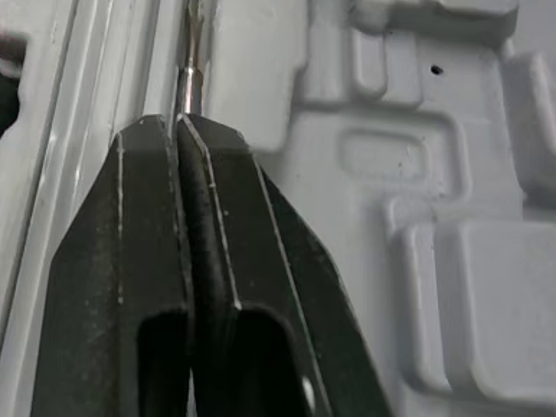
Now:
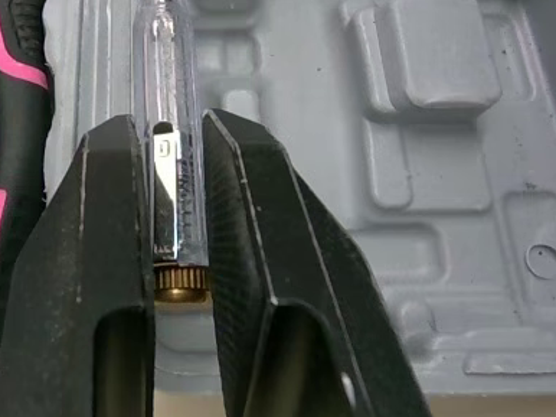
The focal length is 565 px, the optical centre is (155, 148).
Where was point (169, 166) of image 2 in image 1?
out of view
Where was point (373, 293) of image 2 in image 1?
on the gripper
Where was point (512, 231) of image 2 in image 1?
out of view
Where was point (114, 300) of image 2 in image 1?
on the gripper
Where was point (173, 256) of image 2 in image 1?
out of view
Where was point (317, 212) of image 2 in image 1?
on the gripper
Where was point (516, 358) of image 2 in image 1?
out of view
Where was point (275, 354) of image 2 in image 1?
on the gripper
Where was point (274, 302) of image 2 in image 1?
on the gripper
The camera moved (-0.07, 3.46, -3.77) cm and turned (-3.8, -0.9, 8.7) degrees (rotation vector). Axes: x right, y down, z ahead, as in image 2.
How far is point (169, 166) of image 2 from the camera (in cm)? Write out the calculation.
Same point in image 1: out of view, so can't triangulate
Estimated depth ≈ 9.9 cm
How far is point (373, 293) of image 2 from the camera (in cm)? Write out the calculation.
Same point in image 1: it moves with the camera, so can't triangulate
Estimated depth ≈ 6.2 cm
